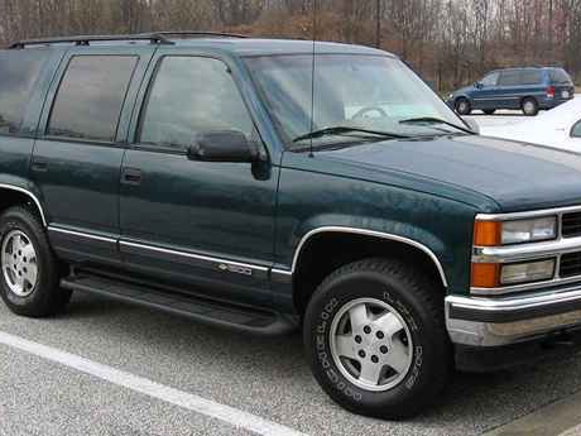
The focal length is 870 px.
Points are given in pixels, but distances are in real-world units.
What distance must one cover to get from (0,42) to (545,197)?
3553 centimetres

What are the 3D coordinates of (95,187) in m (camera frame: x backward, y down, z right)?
(-5.50, -0.19, -1.22)

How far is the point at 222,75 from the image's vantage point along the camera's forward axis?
5.06m

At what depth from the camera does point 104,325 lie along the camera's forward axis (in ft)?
20.1

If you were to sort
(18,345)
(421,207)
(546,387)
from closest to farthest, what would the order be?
(421,207) < (546,387) < (18,345)

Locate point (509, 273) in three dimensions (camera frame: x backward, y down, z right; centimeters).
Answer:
(-392, 25, 99)

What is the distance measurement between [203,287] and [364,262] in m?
1.14

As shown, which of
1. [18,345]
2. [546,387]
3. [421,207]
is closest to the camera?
[421,207]

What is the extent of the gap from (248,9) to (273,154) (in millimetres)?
53780

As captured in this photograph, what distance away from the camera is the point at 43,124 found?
19.7ft

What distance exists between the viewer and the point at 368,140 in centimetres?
478

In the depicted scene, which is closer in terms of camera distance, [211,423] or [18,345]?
[211,423]

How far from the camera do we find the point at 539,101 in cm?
3054

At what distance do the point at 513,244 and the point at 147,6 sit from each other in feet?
136

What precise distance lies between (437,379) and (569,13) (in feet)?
200

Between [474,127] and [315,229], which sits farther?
[474,127]

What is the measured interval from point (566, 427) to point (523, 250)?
94 centimetres

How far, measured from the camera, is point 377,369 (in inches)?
171

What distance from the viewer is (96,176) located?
5.48 m

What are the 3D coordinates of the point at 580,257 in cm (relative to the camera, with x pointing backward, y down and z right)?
(-411, 19, 137)

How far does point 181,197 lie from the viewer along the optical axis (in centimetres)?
500

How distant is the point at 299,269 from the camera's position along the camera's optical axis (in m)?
4.59

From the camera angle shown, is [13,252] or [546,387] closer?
[546,387]
